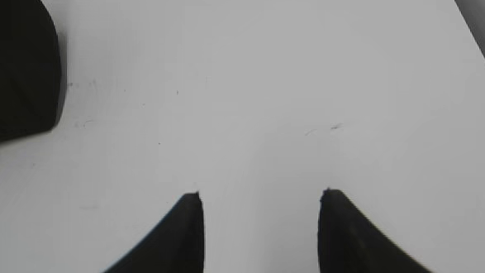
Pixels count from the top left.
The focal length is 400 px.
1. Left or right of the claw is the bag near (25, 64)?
left
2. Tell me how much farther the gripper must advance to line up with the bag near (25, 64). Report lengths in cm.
26.3 centimeters
